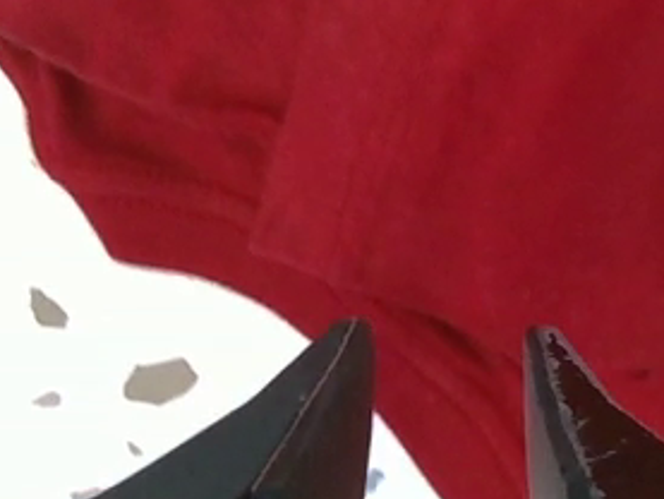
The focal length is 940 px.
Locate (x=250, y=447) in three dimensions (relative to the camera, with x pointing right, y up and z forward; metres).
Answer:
(-0.008, -0.020, 0.097)

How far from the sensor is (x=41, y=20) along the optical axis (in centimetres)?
21.3

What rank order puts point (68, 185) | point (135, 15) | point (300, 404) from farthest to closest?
1. point (68, 185)
2. point (135, 15)
3. point (300, 404)

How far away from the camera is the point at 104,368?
253 millimetres

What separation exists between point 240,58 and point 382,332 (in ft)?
0.233

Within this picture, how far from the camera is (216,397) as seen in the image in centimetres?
24.8

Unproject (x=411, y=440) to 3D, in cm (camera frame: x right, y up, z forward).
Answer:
(2.0, -4.7, 23.4)

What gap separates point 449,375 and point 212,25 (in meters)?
0.096

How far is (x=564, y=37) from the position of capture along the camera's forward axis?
187 millimetres

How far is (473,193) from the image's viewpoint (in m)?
0.204

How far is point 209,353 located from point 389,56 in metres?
0.092

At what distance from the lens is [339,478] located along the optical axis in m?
0.115

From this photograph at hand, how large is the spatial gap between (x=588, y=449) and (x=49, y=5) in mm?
165

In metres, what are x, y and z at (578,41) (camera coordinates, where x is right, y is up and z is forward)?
(0.051, 0.043, 0.187)

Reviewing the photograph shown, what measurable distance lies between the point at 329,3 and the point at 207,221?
6.2 cm

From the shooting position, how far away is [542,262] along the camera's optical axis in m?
0.206

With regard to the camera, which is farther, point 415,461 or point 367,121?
point 415,461

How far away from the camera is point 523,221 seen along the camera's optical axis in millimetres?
204

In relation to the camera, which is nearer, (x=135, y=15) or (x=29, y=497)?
(x=135, y=15)

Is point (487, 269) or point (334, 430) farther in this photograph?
point (487, 269)

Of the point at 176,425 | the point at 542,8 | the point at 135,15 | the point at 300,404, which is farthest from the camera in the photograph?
the point at 176,425

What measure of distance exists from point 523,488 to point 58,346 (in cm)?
12.3

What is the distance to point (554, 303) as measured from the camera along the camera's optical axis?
209mm
